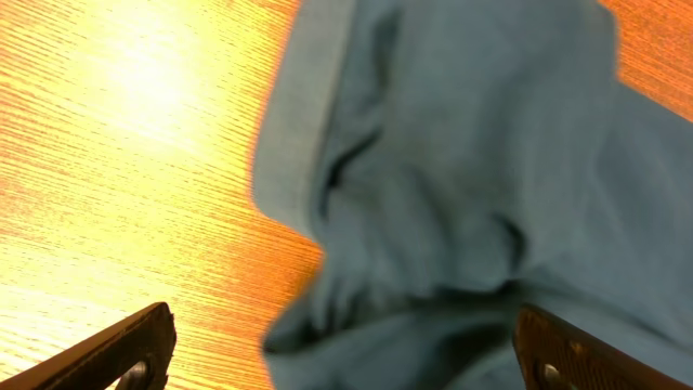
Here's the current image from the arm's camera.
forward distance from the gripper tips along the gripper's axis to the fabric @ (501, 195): 129 mm
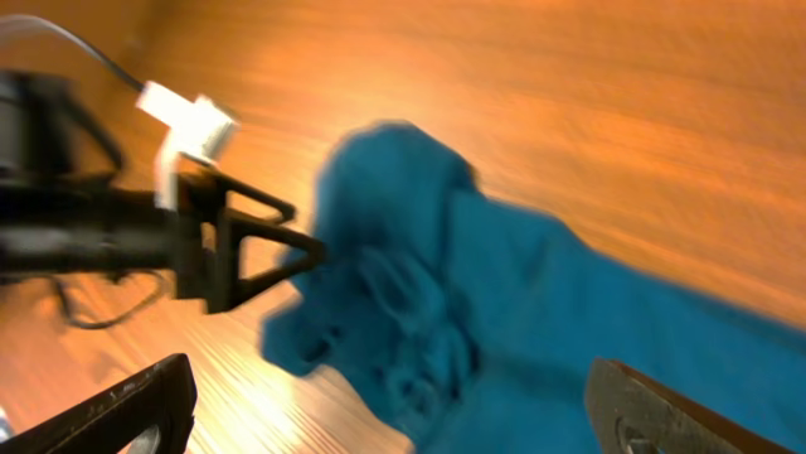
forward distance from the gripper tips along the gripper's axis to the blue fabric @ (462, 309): 204 mm
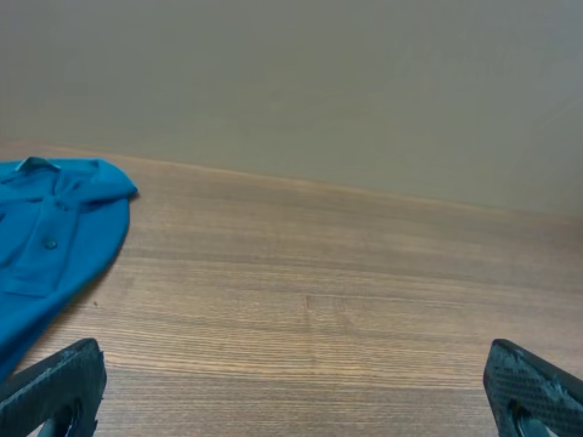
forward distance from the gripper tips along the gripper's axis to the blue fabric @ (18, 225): 257 mm
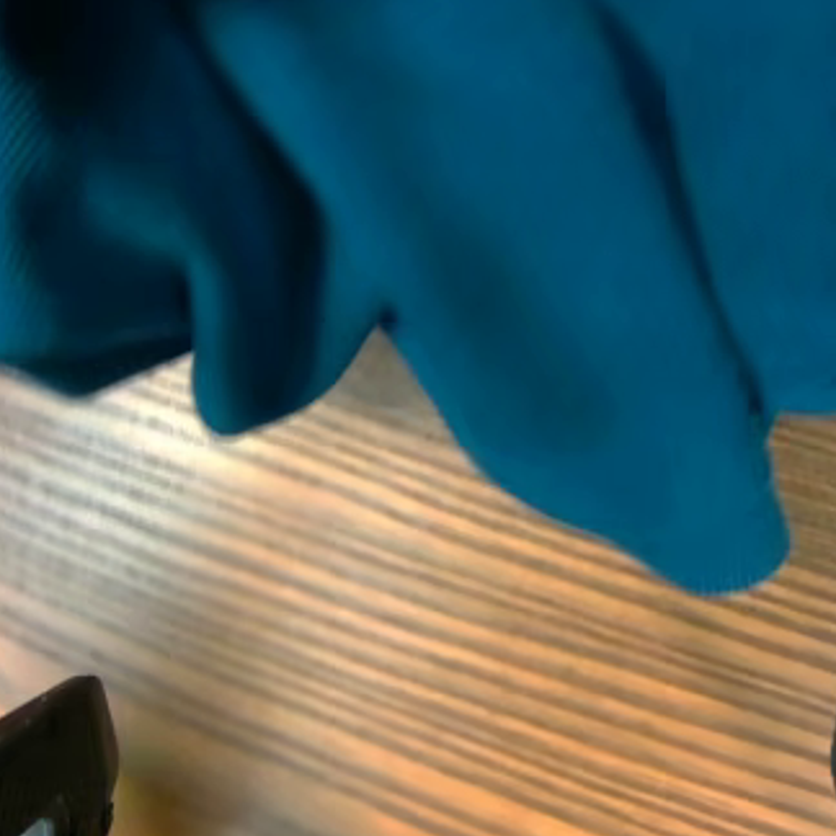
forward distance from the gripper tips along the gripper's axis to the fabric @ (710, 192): 58 mm
